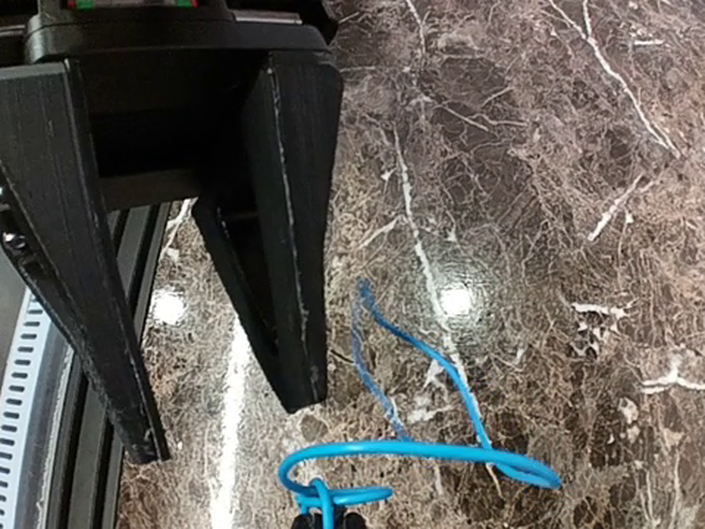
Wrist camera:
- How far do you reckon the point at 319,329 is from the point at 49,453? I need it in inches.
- 12.0 in.
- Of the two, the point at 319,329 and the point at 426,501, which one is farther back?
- The point at 426,501.
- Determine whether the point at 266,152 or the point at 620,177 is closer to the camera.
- The point at 266,152.
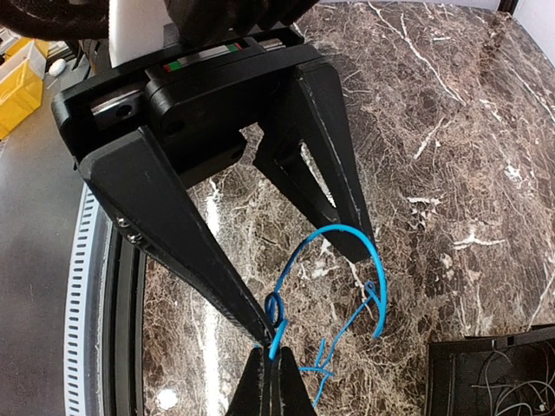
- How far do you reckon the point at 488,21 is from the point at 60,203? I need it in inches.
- 33.3 in.
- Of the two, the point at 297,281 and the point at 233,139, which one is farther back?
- The point at 297,281.
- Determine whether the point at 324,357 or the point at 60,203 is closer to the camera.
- The point at 324,357.
